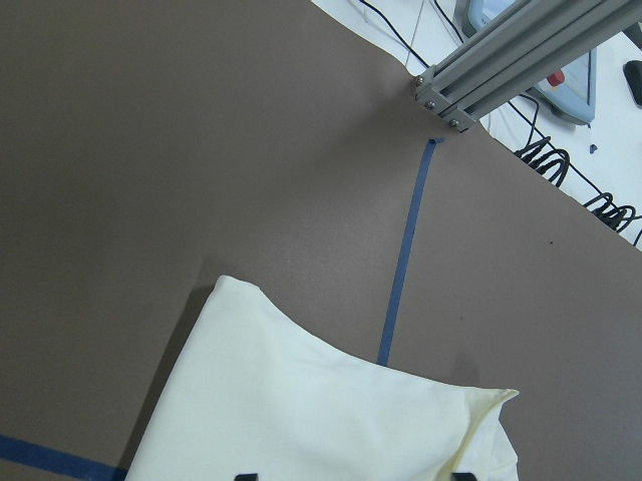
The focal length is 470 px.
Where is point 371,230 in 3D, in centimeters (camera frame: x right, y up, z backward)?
(4.2, 1.0, -38.7)

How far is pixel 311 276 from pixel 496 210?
236 millimetres

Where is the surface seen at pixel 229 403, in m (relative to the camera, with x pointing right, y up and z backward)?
(-0.057, -0.099, -0.287)

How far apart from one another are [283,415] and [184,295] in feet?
0.331

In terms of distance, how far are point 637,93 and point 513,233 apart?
0.773 metres

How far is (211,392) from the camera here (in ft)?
0.931

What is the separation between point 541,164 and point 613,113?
0.405 meters

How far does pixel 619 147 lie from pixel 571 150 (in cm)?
17.9

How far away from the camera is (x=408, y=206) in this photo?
41.7cm

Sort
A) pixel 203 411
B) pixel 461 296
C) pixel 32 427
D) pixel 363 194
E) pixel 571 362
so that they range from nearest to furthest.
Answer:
pixel 32 427
pixel 203 411
pixel 363 194
pixel 461 296
pixel 571 362

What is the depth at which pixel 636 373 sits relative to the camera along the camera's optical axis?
53.2 cm

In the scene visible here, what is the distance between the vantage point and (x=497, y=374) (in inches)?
16.41

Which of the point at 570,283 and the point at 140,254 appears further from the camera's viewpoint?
the point at 570,283

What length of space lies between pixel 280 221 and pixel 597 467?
396mm

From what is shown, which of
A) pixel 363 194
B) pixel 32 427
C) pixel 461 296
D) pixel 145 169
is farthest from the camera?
pixel 461 296

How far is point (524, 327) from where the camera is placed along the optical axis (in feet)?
1.486

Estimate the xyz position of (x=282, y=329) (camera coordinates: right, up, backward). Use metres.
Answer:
(-0.027, -0.059, -0.320)

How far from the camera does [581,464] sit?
0.441m

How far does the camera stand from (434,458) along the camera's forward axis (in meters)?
0.354

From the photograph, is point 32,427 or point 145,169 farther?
point 145,169

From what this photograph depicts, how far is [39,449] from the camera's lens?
23.6 centimetres

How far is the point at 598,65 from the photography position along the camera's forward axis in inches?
37.55

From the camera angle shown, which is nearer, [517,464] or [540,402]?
[517,464]
